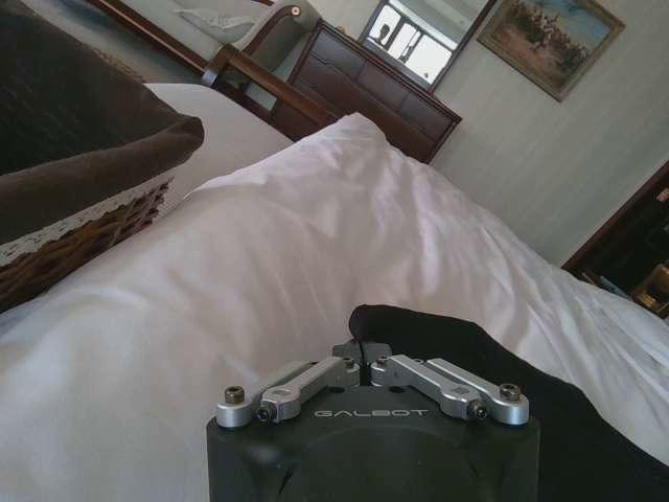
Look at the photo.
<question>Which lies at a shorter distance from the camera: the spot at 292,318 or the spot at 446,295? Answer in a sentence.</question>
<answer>Of the spot at 292,318 and the spot at 446,295, the camera is closer to the spot at 292,318.</answer>
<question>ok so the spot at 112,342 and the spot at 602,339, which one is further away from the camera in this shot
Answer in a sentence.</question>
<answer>Checking the spot at 112,342 against the spot at 602,339, the farther from the camera turns out to be the spot at 602,339.</answer>
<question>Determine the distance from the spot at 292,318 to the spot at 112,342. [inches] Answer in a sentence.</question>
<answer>The straight-line distance between the spot at 292,318 and the spot at 112,342 is 4.3 inches.</answer>
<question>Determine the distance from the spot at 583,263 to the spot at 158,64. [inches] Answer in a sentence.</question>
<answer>The 3D distance between the spot at 583,263 and the spot at 158,64 comes to 136.9 inches.</answer>
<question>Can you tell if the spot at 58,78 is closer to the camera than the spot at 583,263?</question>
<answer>Yes.</answer>
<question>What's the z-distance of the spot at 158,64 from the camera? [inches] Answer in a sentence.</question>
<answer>In this image, the depth of the spot at 158,64 is roughly 107.2 inches.</answer>
